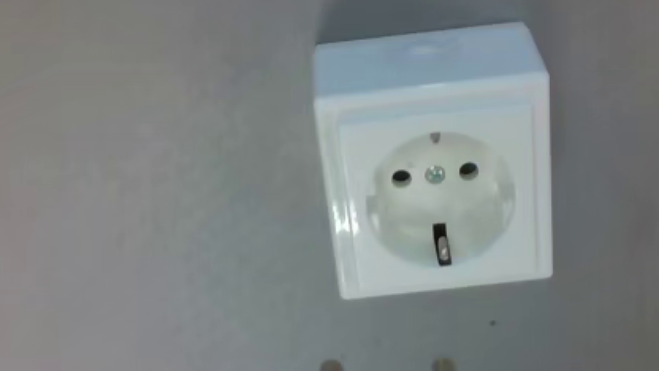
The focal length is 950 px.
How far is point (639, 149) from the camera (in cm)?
30.6
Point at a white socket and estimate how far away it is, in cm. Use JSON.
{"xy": [431, 119], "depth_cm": 24.6}
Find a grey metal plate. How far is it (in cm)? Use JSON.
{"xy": [100, 302], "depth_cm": 32.5}
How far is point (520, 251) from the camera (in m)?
0.26
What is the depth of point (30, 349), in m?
0.33
